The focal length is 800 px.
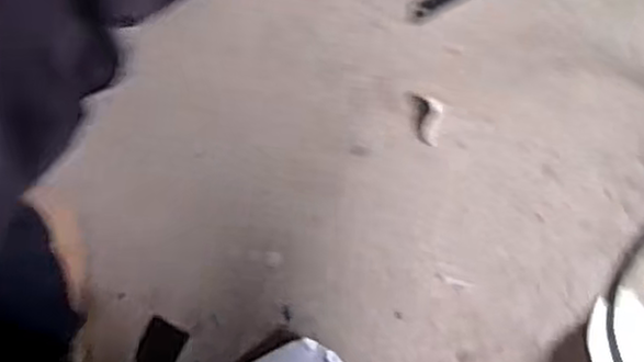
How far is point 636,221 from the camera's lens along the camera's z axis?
66.1cm

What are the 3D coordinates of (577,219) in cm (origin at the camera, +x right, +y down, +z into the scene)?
(20.9, 3.2, 66.4)

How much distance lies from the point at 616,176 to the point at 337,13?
0.866 ft

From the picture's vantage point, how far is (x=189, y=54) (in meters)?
0.660

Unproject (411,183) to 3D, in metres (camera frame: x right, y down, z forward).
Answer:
(0.074, 0.002, 0.668)

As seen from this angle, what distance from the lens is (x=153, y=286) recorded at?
0.671 metres

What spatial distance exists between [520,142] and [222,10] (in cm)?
26.8

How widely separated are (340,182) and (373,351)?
0.143 meters

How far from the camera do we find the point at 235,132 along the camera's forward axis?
671 mm

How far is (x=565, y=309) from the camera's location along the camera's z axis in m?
0.662

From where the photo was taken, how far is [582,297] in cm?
66.1

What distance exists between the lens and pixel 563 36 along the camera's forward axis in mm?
668

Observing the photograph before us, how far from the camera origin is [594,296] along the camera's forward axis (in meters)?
0.659

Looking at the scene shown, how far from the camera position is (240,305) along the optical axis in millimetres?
672

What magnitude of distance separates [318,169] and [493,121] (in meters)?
0.149

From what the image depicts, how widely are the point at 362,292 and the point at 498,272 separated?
0.113 metres

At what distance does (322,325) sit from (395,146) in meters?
0.161

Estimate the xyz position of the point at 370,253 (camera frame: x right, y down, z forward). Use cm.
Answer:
(4.0, 6.1, 67.1)
